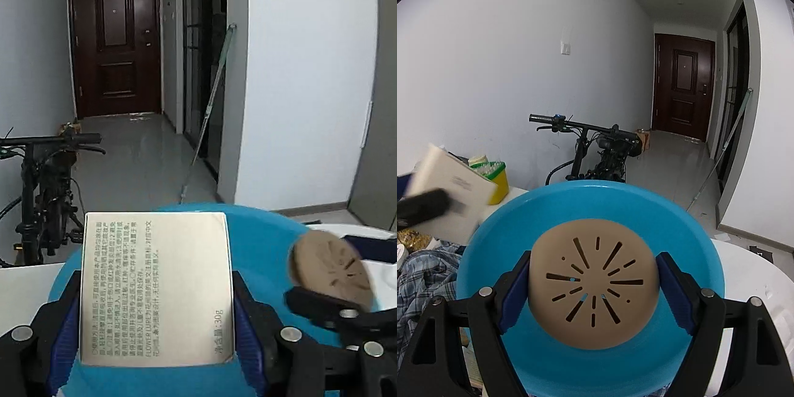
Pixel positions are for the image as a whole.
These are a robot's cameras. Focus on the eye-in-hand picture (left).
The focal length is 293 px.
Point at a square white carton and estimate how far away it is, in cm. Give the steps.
Position in the image: (154, 289)
Edge pixels: (82, 290), (232, 289)
Apparent span = √((232 - 82)² + (290 - 289)²) = 150 px
True span ≈ 5.4 cm
Depth = focal length · true span / apparent span = 293 · 5.4 / 150 = 10.5 cm
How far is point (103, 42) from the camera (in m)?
3.414
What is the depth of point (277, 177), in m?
1.647
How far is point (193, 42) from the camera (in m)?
2.518
